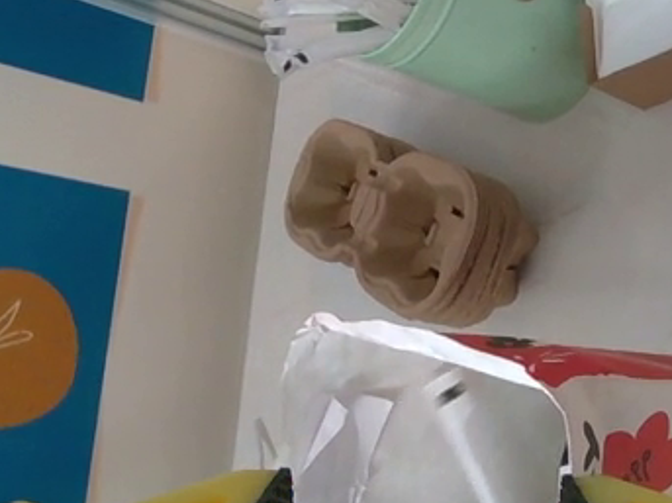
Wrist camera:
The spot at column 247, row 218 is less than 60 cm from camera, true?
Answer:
no
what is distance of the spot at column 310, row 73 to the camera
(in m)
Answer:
0.869 m
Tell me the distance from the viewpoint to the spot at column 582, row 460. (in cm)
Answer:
18.2 cm
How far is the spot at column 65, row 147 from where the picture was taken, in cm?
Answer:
87.7 cm
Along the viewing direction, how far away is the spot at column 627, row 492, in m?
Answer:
0.081 m
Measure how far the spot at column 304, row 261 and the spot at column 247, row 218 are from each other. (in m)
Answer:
0.215 m
